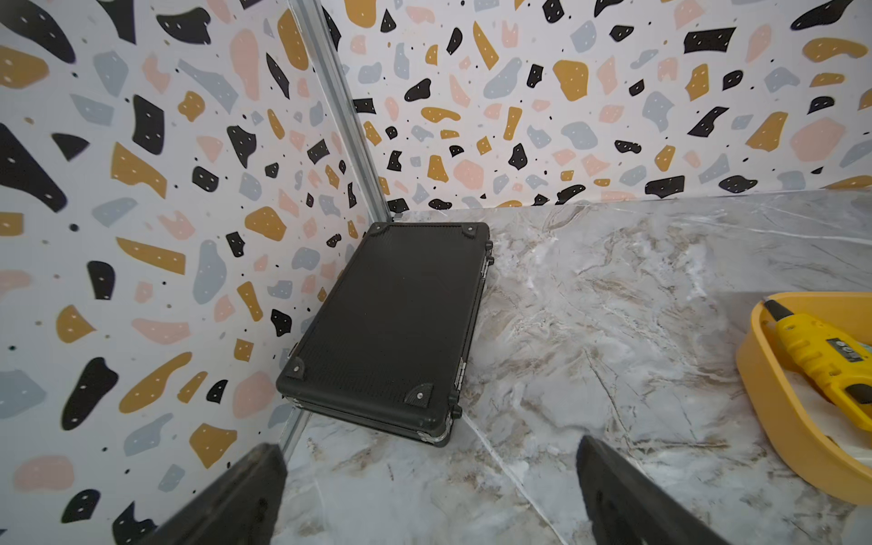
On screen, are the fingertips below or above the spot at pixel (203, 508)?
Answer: Above.
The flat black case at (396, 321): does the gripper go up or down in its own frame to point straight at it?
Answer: Down.
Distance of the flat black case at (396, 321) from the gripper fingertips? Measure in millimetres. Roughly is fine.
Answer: ~283 mm.
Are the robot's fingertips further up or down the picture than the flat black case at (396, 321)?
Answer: Down.
